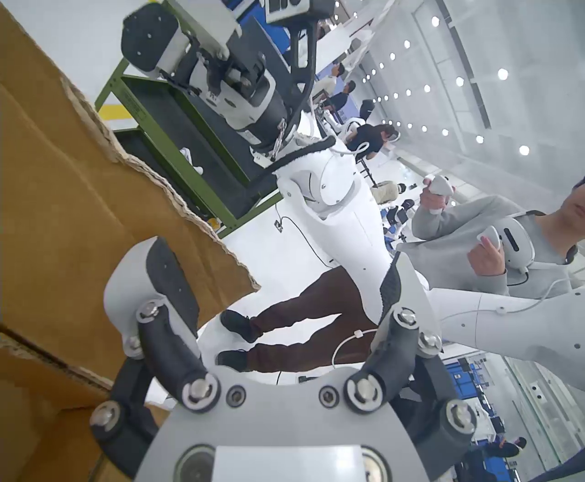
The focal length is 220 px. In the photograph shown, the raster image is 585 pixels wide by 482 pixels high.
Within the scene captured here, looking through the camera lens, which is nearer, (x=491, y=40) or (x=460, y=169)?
(x=491, y=40)

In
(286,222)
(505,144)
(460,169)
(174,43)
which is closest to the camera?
(174,43)

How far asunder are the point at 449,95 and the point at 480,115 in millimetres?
841

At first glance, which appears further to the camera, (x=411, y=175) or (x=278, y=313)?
(x=411, y=175)

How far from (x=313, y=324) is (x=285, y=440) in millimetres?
1833

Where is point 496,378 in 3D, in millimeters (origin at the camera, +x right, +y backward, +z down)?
(4324, -4068, 2755)

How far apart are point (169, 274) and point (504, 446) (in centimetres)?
614.7

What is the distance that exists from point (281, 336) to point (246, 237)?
790mm

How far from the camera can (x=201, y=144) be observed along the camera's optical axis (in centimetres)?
98.9

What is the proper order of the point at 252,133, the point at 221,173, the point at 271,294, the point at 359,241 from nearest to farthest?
the point at 252,133 → the point at 359,241 → the point at 221,173 → the point at 271,294

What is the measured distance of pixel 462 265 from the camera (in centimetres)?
65.2

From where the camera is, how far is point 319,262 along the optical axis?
2537 millimetres

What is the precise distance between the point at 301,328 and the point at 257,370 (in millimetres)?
634

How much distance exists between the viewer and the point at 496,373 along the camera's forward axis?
4121 millimetres

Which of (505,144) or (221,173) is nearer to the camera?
(221,173)

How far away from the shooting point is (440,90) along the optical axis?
4.664 metres

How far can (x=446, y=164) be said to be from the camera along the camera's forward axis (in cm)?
542.4

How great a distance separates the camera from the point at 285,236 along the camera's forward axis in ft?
7.462

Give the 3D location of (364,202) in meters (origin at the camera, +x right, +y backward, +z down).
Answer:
(0.113, -0.309, -0.057)

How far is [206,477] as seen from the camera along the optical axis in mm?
46

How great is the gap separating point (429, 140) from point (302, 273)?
624.2cm

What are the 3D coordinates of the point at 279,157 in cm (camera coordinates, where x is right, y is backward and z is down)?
(-0.5, -24.4, -9.6)

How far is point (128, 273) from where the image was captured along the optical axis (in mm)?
82
